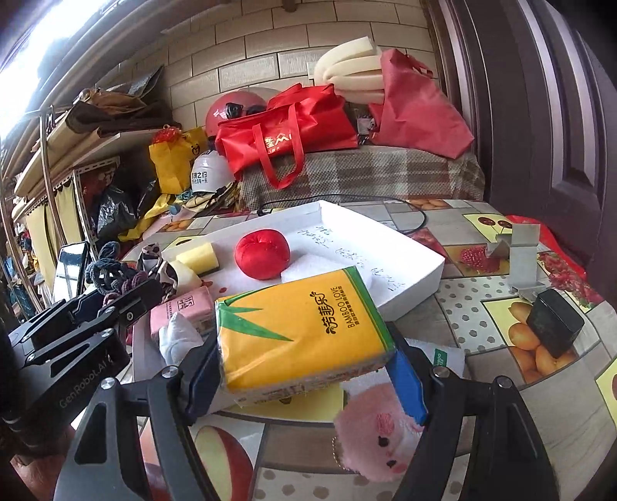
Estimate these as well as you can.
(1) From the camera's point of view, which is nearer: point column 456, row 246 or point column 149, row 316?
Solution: Point column 149, row 316
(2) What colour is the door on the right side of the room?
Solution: Dark purplish brown
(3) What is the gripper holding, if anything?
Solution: A yellow and green tissue pack
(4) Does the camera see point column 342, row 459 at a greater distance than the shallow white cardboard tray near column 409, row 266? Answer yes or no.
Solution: No
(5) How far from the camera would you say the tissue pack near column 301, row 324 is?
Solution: 0.097 m
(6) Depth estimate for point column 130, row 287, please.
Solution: 0.130 m
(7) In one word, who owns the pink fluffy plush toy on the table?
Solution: Unknown
